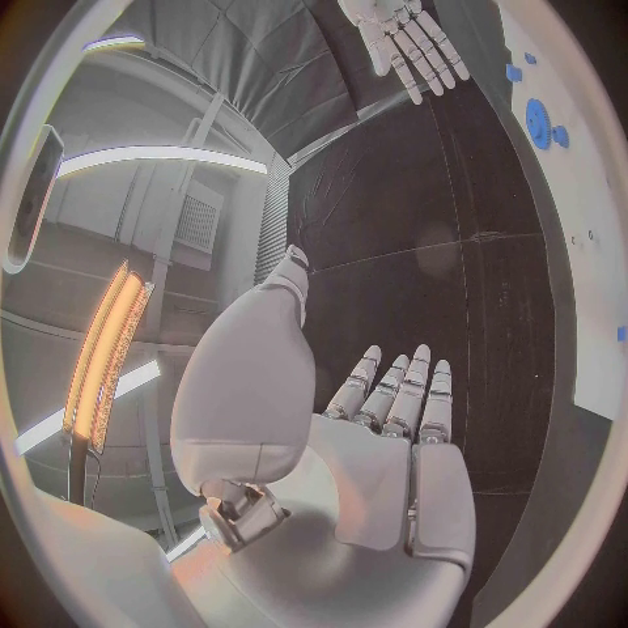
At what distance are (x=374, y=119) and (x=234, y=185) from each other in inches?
70.53

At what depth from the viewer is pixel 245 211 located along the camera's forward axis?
1915mm

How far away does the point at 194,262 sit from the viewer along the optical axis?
5.516 ft

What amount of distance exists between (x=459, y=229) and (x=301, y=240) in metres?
0.914

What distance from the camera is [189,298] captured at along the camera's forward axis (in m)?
1.666

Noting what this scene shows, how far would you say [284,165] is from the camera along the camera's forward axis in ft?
4.911

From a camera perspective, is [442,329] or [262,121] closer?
[442,329]

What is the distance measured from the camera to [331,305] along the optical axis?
91.9 cm

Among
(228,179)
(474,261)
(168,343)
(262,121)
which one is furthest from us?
(228,179)

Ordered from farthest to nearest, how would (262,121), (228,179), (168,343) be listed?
(228,179)
(168,343)
(262,121)

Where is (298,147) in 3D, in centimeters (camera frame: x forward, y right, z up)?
(110.0, -13.6, 99.3)

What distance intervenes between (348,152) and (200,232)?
1703 millimetres

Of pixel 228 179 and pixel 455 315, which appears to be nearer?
pixel 455 315

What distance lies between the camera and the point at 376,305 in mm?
746

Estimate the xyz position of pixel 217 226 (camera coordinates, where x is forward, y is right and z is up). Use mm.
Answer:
(1845, -1190, 835)

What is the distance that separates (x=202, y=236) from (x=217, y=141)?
1060mm

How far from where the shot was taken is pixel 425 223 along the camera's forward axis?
0.611 m

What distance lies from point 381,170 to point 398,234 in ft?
1.040

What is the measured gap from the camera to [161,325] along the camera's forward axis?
1415 millimetres

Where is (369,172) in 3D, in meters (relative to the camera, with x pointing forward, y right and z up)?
(0.810, 0.278, 0.605)

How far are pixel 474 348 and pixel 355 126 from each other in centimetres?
117.7

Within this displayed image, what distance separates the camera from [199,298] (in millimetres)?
1755
